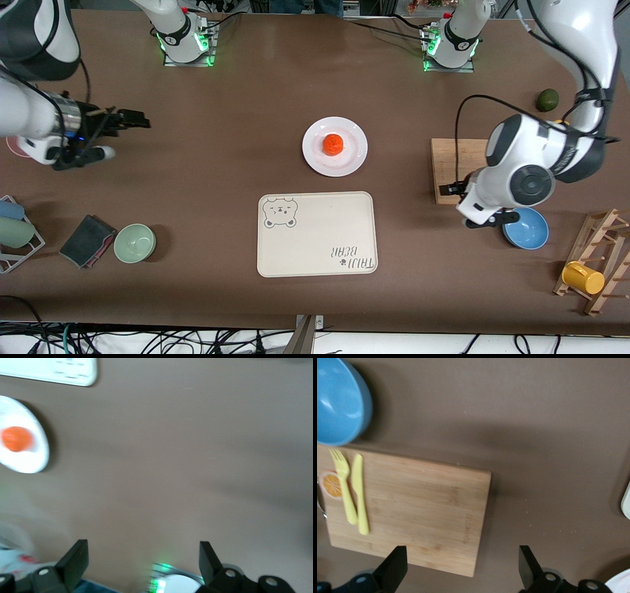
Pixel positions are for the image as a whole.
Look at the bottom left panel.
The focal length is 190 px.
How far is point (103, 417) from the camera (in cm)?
48.0
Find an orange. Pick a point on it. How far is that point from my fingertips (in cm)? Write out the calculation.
Where the fingertips would meet: at (145, 545), depth ≈ 16.4 cm
Orange: at (17, 439), depth ≈ 51.6 cm
Forward = object depth − fingertip depth = 51.6 − 16.4 = 35.2 cm
Right of the fingertips ≈ -37.6 cm
Down from the fingertips ≈ -16.2 cm
Total distance = √(forward² + right² + down²) = √(35.2² + (-37.6)² + (-16.2)²) = 54.0 cm
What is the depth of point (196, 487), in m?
0.492
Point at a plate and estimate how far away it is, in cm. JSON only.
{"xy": [34, 458], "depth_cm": 56.7}
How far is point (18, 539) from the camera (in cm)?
84.6
